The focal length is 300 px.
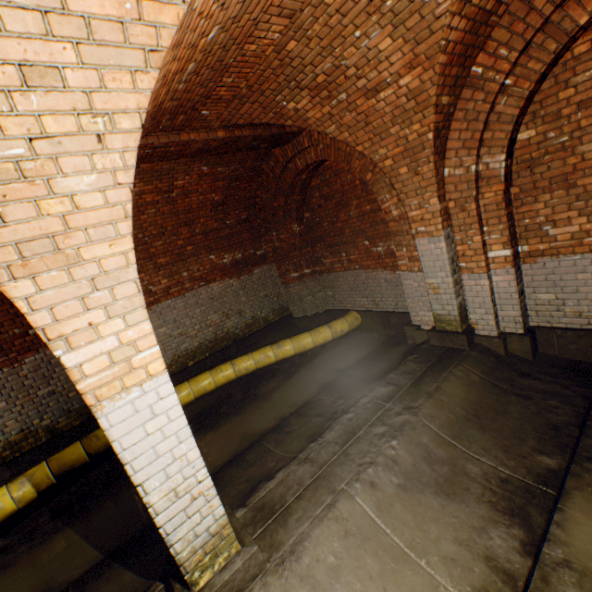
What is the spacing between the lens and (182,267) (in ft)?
22.8

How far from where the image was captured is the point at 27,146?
141 centimetres

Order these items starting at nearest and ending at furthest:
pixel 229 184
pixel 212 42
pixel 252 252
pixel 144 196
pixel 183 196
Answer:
pixel 212 42
pixel 144 196
pixel 183 196
pixel 229 184
pixel 252 252

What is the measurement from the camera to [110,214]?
174 centimetres

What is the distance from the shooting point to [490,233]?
420 centimetres

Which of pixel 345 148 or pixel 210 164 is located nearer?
pixel 345 148

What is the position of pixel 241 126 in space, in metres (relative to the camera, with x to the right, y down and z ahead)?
(-0.88, -2.75, 4.79)

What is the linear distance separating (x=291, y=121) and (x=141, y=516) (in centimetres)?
595

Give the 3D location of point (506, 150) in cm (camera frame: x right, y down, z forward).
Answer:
(265, -184, 373)

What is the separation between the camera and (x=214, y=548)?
2.29m

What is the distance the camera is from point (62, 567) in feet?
11.9

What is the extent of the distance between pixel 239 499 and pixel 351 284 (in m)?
5.27

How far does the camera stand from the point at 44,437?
217 inches

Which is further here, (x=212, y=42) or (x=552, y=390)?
(x=552, y=390)

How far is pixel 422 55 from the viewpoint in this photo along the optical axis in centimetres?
306

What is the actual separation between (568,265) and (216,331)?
678 cm

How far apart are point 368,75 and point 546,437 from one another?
4.46 m

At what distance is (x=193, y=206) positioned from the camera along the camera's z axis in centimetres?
656

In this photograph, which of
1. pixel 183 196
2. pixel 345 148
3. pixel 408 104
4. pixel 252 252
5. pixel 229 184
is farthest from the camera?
pixel 252 252

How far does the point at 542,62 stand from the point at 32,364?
28.4 ft

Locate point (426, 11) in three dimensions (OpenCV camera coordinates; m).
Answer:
(1.19, -2.58, 2.69)

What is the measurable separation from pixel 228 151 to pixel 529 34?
444 cm

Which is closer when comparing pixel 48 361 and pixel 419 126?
pixel 419 126
